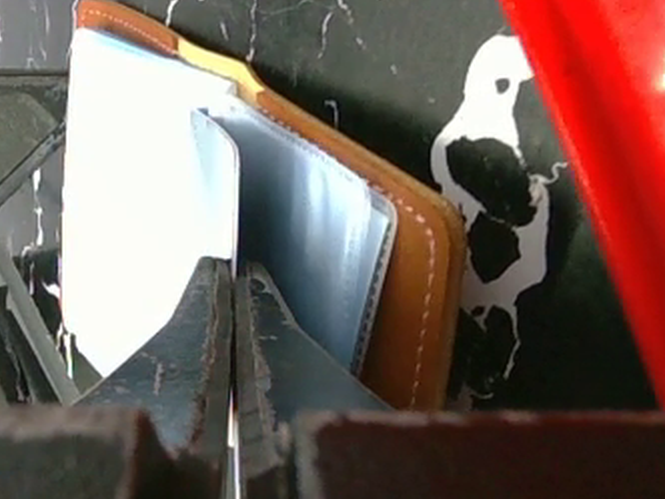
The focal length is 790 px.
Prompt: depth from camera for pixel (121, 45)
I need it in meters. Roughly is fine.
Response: Looks like 0.19m.

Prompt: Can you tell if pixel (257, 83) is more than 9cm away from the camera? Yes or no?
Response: Yes.

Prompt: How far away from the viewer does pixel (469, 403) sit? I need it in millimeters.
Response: 131mm.

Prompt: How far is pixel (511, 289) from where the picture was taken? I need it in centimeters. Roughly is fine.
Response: 12cm, roughly.

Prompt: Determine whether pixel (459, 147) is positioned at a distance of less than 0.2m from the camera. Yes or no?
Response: Yes.

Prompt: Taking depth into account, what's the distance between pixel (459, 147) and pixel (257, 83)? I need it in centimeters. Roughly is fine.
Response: About 5cm, straight-line.

